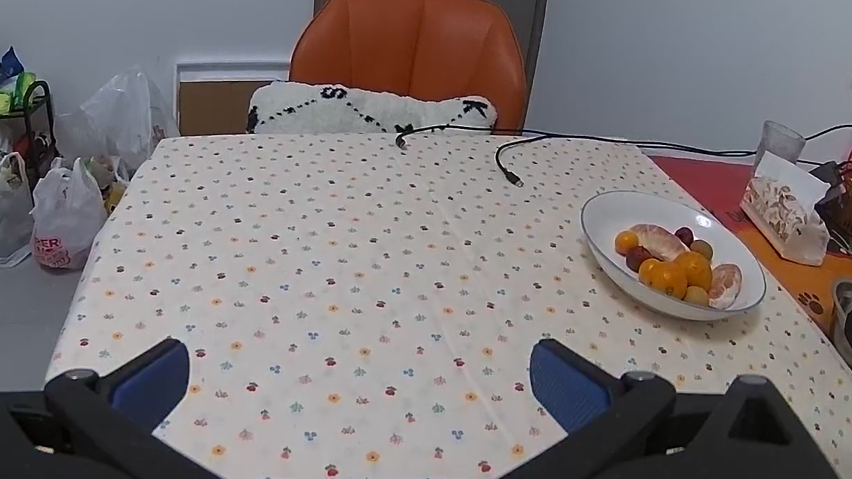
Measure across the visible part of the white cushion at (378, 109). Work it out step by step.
Actual span ≈ 48.1 cm
Edge pixels: (249, 107), (497, 111)
Span in the image = √((497 - 249)² + (111 - 107)²) = 248 px
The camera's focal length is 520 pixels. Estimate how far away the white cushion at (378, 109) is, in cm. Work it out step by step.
Depth = focal length · actual span / span in the image = 520 · 48.1 / 248 = 100.9 cm
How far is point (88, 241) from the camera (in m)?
1.456
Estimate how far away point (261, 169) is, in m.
0.586
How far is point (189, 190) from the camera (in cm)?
52.8
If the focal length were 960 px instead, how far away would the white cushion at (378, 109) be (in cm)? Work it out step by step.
Depth = focal length · actual span / span in the image = 960 · 48.1 / 248 = 186.2 cm
